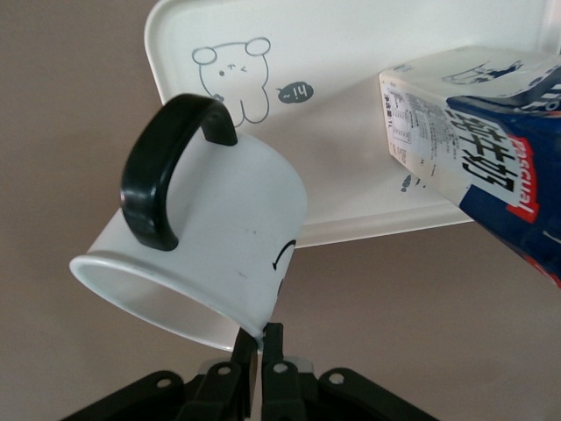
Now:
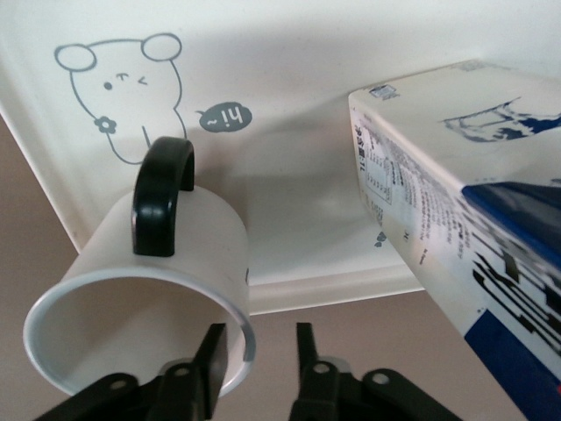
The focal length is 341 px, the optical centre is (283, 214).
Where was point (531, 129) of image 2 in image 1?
[493, 76]
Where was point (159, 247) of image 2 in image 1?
moved
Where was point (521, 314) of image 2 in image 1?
[487, 175]
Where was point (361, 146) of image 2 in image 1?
[389, 108]
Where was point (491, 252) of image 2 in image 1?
[469, 143]
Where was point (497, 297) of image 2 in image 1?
[475, 173]
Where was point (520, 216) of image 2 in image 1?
[475, 107]
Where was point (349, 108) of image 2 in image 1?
[380, 83]
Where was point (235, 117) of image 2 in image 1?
[302, 92]
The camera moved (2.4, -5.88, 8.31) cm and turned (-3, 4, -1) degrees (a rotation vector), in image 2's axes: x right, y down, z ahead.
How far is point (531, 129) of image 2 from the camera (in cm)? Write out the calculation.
In image 1: (493, 76)
Lens distortion: small
With the camera's turn undone = (493, 76) rotated by (3, -4, 1) degrees = (468, 64)
Parallax in y = 64 − 129 = -65 px
Pixels from centre = 64 − 214 = -150 px
Depth = (focal length × move down − pixels from centre × move ahead) ÷ parallax = (341 × (-5.88) − (-150) × 8.31) ÷ (-65) = (-2005.08 − (-1246.5)) ÷ (-65) = -758.58 ÷ (-65) = 11.7 cm
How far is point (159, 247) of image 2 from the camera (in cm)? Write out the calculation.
In image 1: it moved, so can't triangulate
Depth ≈ 13.2 cm
